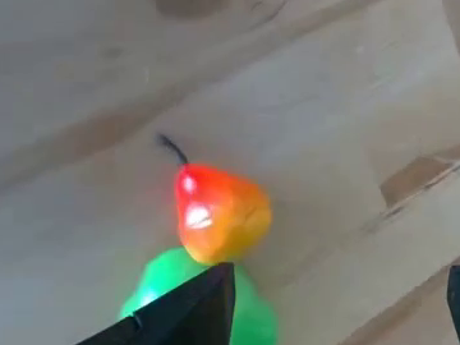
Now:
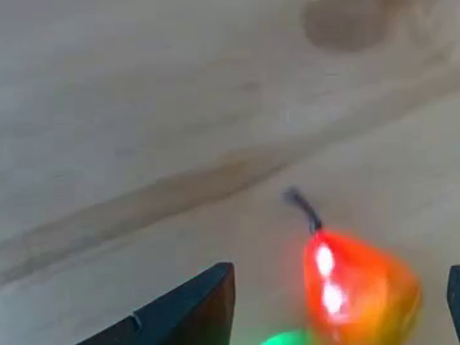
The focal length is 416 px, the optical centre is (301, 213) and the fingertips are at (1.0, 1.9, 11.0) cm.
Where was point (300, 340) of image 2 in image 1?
[183, 253]
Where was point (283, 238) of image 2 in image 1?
[158, 173]
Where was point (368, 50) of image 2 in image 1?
[210, 15]
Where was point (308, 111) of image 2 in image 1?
[166, 70]
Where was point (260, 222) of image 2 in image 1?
[137, 163]
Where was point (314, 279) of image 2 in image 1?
[182, 200]
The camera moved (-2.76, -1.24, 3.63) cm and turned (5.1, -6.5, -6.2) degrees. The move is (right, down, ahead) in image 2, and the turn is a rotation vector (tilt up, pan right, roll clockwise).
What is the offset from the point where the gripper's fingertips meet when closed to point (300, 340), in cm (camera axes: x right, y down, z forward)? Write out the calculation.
In image 1: (183, 253)
Lens distortion: small
Without the rotation = (183, 253) rotated by (-5.1, 6.5, 6.2) degrees = (226, 279)
Shift in x = 226 − 300 = -74 px
Pixels from centre = 226 − 301 = -75 px
Depth = (focal length × move right − pixels from centre × move ahead) ÷ shift = (416 × (-2.76) − (-75) × 3.63) ÷ (-74) = (-1148.16 − (-272.25)) ÷ (-74) = -875.91 ÷ (-74) = 11.8 cm
Right of the camera = (x − centre x) × depth ÷ focal length = (300 − 301) × 11.8 ÷ 416 = 0.0 cm
Down from the camera = (y − centre y) × depth ÷ focal length = (340 − 213) × 11.8 ÷ 416 = 3.6 cm
From the fingertips = (right, down, depth) − fingertips = (0.0, 3.6, 11.8) − (1.0, 1.9, 11.0) = (-1.0, 1.7, 0.8) cm
Would closing now pinch that exact spot? no
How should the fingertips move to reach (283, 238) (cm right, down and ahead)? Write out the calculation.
In image 1: (158, 173)
Lens distortion: small
Without the rotation = (158, 173) rotated by (-5.1, 6.5, 6.2) degrees = (213, 199)
Shift in x = 213 − 283 = -70 px
Pixels from centre = 213 − 301 = -88 px
Depth = (focal length × move right − pixels from centre × move ahead) ÷ shift = (416 × (-2.76) − (-88) × 3.63) ÷ (-70) = (-1148.16 − (-319.44)) ÷ (-70) = -828.72 ÷ (-70) = 11.8 cm
Right of the camera = (x − centre x) × depth ÷ focal length = (283 − 301) × 11.8 ÷ 416 = -0.5 cm
Down from the camera = (y − centre y) × depth ÷ focal length = (238 − 213) × 11.8 ÷ 416 = 0.7 cm
From the fingertips = (right, down, depth) − fingertips = (-0.5, 0.7, 11.8) − (1.0, 1.9, 11.0) = (-1.5, -1.2, 0.8) cm
Would closing now pinch that exact spot? maybe
